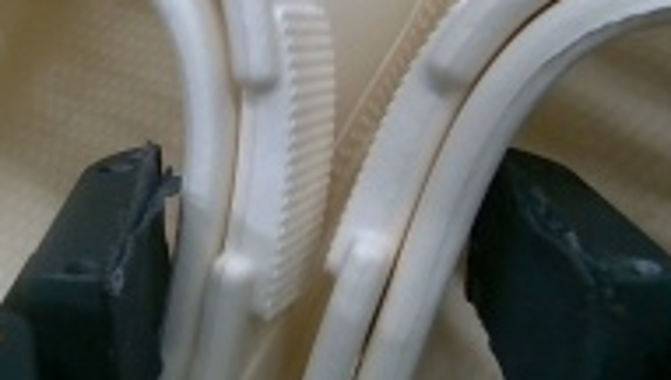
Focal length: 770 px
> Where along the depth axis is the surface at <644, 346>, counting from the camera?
0.072 m
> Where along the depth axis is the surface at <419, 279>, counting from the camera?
0.088 m
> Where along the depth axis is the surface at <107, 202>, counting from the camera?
0.082 m
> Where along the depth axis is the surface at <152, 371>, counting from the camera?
0.082 m
